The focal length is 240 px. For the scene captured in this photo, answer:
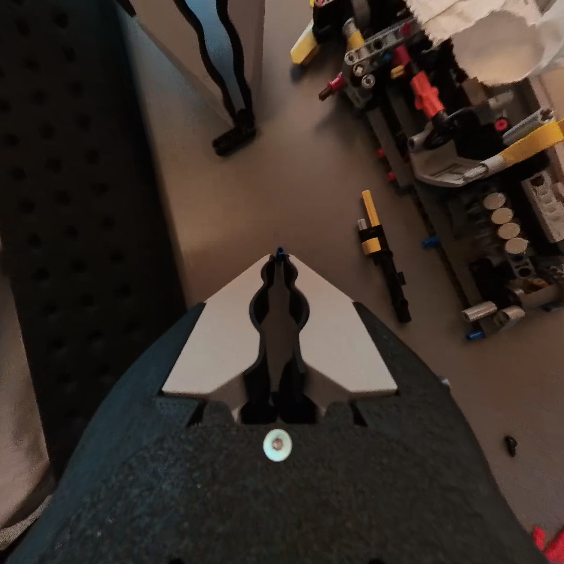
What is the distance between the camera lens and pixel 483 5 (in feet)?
0.350

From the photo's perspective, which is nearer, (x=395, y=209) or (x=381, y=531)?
(x=381, y=531)

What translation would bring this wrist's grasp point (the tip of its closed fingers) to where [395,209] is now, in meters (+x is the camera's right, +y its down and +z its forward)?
(0.075, -0.032, 0.003)

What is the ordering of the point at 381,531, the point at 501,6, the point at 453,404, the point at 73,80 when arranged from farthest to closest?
the point at 73,80 → the point at 501,6 → the point at 453,404 → the point at 381,531

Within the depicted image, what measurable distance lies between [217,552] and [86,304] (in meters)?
0.156

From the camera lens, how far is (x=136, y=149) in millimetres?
154

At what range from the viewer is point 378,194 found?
0.511 feet

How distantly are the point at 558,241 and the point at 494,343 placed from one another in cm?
7.3

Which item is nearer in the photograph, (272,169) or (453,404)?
(453,404)

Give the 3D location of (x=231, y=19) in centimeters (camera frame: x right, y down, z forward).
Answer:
(-2.5, -12.7, 11.4)

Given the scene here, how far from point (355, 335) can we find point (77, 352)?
164 millimetres

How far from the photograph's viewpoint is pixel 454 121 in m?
0.123

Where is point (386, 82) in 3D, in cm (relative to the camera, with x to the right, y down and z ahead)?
(6.2, -11.8, 14.0)

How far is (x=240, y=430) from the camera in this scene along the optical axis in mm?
52

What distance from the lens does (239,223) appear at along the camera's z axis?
0.161 meters

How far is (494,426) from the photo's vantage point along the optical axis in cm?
15.0

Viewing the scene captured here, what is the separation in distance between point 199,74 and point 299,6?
0.325ft

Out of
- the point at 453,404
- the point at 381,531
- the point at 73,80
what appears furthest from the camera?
the point at 73,80

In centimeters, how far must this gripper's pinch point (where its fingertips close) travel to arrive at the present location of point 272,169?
6.1

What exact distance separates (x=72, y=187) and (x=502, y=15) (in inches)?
9.59

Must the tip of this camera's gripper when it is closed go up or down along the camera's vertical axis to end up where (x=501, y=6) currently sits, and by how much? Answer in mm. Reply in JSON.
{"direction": "up", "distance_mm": 111}

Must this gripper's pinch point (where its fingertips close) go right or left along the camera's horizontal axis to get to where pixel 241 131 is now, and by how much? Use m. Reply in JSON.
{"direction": "left", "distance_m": 0.026}

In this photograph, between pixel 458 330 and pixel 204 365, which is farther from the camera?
pixel 458 330

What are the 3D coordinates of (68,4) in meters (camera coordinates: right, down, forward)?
(-0.131, -0.171, 0.146)

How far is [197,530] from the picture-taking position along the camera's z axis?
1.54 inches

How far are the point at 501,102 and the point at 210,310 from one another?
0.185 meters

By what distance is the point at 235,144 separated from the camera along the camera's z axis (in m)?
0.158
